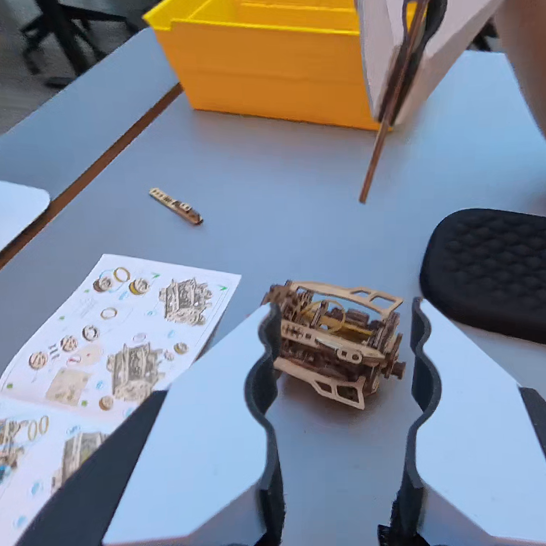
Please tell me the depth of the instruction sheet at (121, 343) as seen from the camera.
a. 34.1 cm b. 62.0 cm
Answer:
a
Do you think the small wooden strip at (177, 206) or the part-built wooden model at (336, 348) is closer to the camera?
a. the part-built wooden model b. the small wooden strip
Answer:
a
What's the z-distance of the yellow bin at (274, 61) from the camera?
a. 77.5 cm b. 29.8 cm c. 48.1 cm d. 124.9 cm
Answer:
c
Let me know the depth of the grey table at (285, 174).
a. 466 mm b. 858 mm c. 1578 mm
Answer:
a
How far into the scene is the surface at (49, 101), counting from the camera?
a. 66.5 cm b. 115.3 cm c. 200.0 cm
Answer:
a
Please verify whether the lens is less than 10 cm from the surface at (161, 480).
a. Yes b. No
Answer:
a
